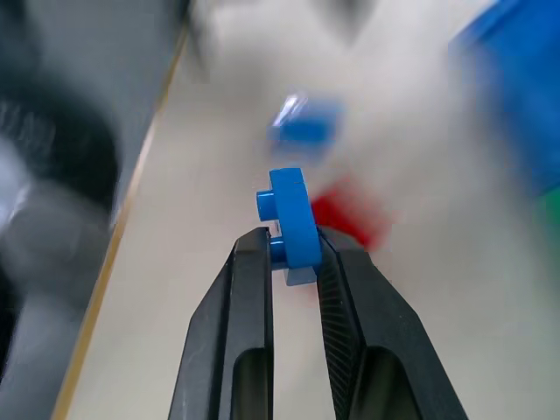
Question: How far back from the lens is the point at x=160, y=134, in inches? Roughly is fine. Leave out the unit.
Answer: 8

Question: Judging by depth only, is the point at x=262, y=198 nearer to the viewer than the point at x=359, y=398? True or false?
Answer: false

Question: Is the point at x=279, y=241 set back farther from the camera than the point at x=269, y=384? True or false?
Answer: true

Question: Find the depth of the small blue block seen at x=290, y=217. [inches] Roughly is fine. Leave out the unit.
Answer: 4

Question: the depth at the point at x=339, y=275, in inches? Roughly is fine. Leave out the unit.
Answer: 3

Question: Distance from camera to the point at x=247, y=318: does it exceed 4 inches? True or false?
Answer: false

